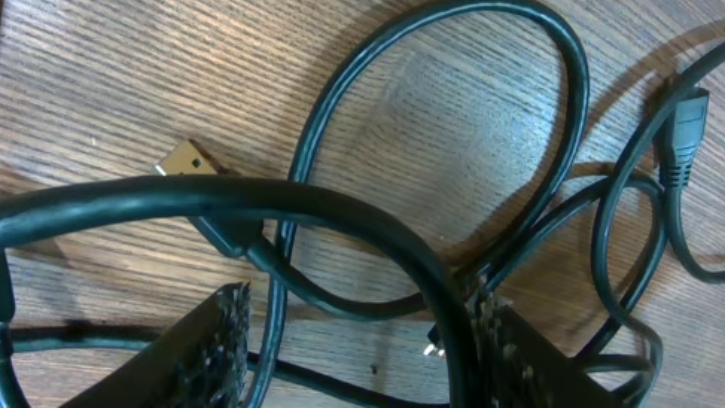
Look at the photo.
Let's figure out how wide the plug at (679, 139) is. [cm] 1.6 centimeters, roughly.
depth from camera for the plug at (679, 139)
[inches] It's about 6.8 inches away.
